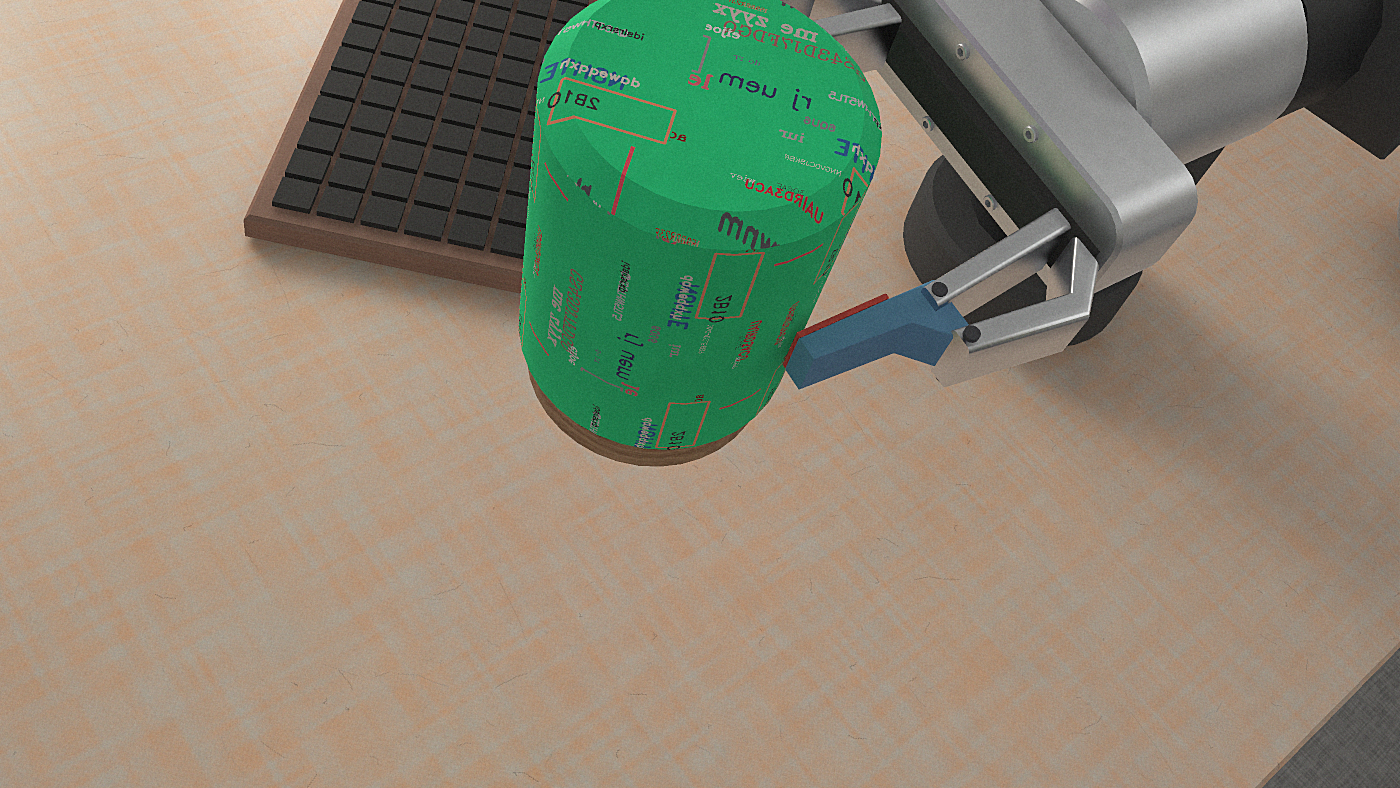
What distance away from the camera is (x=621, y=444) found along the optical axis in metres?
0.365

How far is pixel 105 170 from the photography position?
21.88 inches

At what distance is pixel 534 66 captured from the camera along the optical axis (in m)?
0.638

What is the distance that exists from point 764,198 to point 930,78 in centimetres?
13.3

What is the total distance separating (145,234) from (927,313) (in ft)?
1.194

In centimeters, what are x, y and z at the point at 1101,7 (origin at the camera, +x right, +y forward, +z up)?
(11.7, 36.7, 11.3)

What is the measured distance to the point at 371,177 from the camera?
56.8 cm

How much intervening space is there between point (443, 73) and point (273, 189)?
11.2cm

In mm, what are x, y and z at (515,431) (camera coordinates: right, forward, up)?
(-76, 518, -15)

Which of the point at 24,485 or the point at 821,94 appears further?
the point at 24,485

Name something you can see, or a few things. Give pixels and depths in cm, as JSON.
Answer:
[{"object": "jar", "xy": [684, 215], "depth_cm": 27.2}]

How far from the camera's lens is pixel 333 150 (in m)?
0.569

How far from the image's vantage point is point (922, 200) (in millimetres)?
613

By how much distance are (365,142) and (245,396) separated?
0.463 ft

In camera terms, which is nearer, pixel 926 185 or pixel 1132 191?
pixel 1132 191

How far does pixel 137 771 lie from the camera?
0.407 metres

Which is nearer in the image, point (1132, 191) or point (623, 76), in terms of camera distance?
point (623, 76)

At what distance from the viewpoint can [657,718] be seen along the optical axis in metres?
0.456
